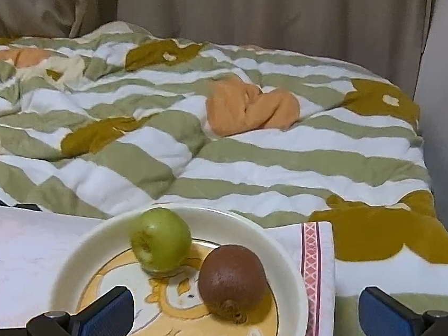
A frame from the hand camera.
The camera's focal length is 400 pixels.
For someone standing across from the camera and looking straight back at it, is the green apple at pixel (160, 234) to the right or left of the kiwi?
Right.
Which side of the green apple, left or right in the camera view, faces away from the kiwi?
Left.
